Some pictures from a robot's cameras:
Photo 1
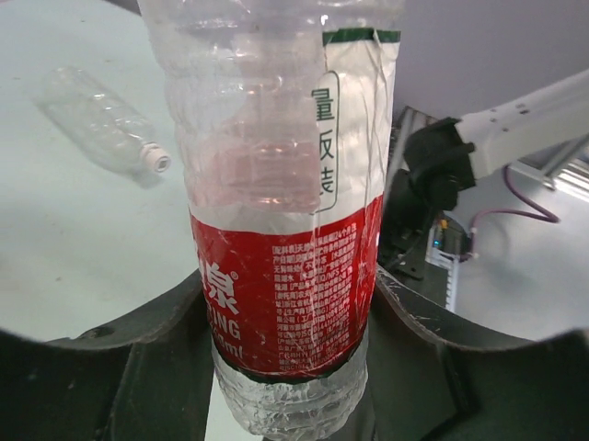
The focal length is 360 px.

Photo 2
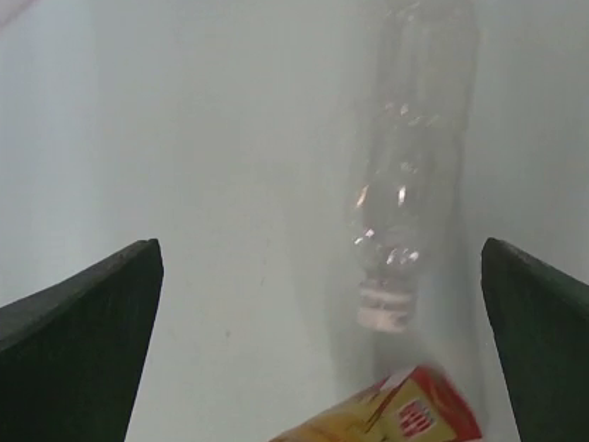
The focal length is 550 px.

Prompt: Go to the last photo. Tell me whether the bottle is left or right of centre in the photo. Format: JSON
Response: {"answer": "right"}

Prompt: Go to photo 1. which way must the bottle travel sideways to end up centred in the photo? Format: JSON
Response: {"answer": "right"}

